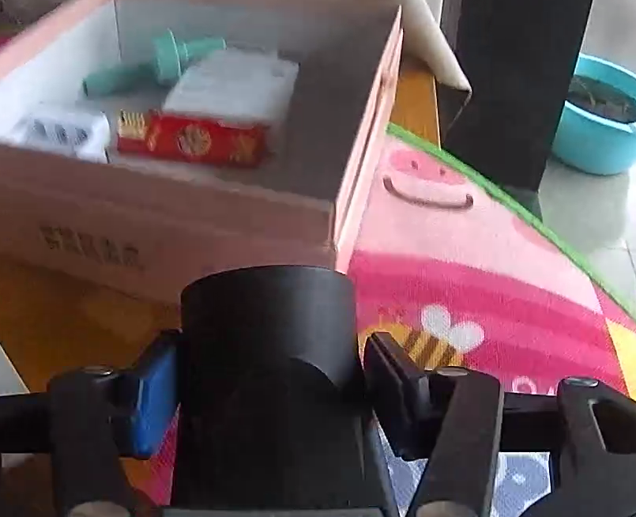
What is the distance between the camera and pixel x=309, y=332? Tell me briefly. 0.123 meters, roughly.
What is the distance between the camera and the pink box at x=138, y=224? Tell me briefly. 0.210 meters, roughly.
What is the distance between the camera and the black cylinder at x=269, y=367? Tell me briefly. 0.117 meters, roughly.
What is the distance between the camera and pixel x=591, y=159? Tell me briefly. 1.236 meters, roughly.
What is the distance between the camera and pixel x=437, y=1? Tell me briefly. 0.770 meters, roughly.
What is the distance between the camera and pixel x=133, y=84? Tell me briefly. 0.354 meters, roughly.
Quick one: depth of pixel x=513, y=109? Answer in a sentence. It's about 1.041 meters away.
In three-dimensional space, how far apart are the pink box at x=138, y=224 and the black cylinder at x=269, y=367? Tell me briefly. Somewhere around 0.114 meters.
